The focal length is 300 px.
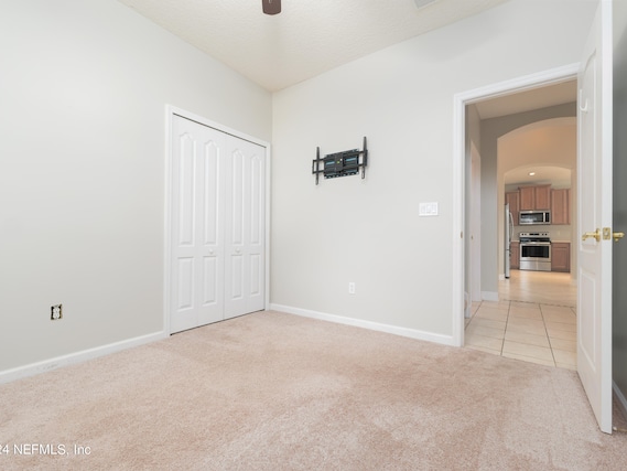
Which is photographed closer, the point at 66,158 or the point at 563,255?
the point at 66,158

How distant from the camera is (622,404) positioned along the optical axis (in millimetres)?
1505

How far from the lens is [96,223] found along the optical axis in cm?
229

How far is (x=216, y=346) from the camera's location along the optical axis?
8.10ft

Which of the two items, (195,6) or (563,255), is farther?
(563,255)

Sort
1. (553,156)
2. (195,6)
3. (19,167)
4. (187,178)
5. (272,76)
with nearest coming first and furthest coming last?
(19,167) < (195,6) < (187,178) < (272,76) < (553,156)

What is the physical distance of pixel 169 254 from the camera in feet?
8.96

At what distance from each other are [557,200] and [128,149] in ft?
32.7

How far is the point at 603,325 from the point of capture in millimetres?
1293

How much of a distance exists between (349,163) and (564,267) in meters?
7.92

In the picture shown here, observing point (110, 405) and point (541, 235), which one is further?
point (541, 235)

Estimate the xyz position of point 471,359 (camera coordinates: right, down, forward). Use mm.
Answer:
(1177, 919, 2171)

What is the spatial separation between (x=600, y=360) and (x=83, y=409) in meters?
2.54

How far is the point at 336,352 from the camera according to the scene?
2.32m

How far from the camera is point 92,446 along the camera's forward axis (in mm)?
1288

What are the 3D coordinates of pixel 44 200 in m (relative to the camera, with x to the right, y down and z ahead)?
(-1.81, -0.24, 2.05)

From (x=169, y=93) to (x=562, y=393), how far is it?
12.1ft

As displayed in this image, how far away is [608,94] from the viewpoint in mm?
1286

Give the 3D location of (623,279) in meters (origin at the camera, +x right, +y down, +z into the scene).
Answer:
(1.67, 0.24, 1.54)

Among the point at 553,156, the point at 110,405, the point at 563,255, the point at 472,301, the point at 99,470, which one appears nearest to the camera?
the point at 99,470

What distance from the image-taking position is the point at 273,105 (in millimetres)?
3810

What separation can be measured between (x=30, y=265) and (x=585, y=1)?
4092mm

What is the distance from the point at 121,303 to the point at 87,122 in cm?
141
